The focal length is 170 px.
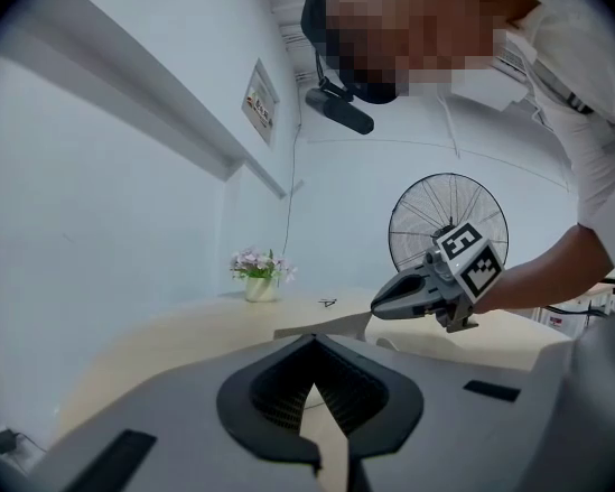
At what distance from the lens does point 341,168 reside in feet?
5.169

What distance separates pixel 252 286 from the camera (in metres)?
0.526

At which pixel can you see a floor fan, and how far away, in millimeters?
(446, 226), 846 millimeters

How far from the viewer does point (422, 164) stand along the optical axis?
1.424 meters

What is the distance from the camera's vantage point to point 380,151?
1.513 m

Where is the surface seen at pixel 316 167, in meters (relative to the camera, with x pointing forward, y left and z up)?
(1.622, -0.087, 0.792)

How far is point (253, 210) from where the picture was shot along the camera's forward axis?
3.679 feet

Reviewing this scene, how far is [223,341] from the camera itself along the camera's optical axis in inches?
10.30

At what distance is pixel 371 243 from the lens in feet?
4.856

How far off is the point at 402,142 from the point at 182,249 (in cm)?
206.6

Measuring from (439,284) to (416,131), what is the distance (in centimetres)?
205.6

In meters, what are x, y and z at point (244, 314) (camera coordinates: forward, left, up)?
(0.409, 0.164, -0.177)

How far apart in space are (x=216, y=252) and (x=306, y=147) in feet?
4.599

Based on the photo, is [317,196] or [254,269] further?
[317,196]

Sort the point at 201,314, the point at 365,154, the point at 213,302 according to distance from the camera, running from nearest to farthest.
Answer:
the point at 201,314 → the point at 213,302 → the point at 365,154

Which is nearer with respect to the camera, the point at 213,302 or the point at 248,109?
the point at 213,302

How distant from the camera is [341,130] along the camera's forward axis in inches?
63.01

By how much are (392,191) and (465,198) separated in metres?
0.741
